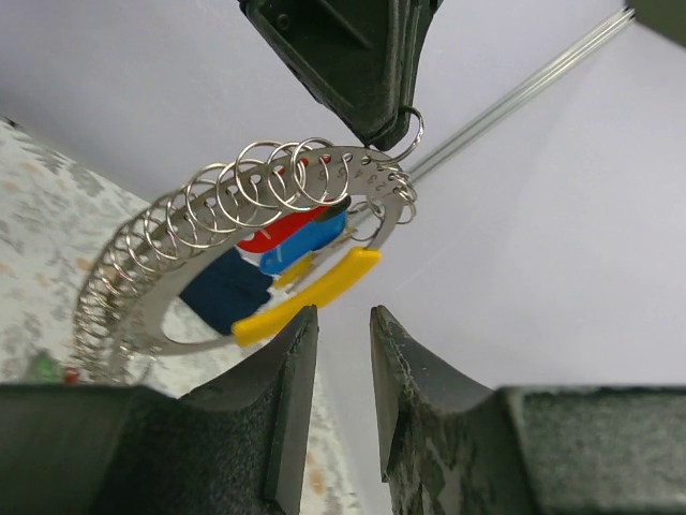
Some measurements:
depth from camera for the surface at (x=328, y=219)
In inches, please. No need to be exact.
6
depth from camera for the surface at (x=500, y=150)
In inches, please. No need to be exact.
36
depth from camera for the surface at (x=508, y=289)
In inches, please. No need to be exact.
31
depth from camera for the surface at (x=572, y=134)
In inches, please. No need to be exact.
33
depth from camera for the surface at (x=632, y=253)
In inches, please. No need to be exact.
27
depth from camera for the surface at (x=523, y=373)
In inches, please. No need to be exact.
28
